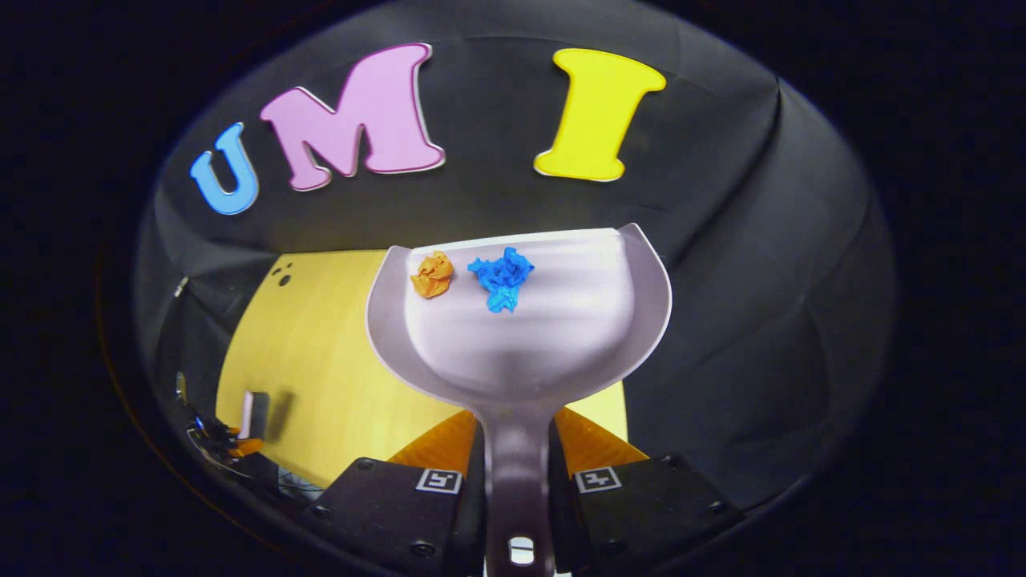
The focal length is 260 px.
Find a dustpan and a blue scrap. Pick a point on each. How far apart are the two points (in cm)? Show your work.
Dustpan: pixel (507, 363), depth ≈ 16.5 cm
Blue scrap: pixel (503, 273), depth ≈ 18.8 cm
Offset in the image plane ≈ 7.0 cm
Depth offset = 18.8 - 16.5 = 2.3 cm
Total distance = √(offset in the image plane² + depth offset²) = √(7.0² + 2.3²) = 7.4 cm
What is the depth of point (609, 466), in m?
0.073
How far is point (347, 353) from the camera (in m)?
0.403
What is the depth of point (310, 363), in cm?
36.9
